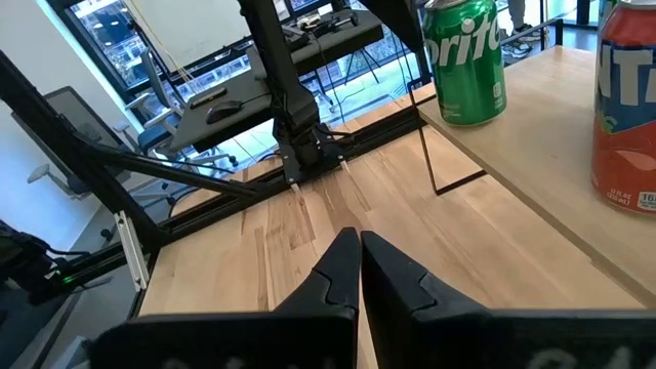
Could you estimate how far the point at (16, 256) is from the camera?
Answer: Roughly 24.6 in.
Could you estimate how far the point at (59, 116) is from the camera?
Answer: Roughly 21.0 in.
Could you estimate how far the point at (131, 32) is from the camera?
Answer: Roughly 118.0 in.
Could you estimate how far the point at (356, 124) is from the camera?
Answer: Roughly 31.5 in.
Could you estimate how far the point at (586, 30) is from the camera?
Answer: Roughly 104.5 in.
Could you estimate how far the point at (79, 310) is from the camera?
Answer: Roughly 83.9 in.
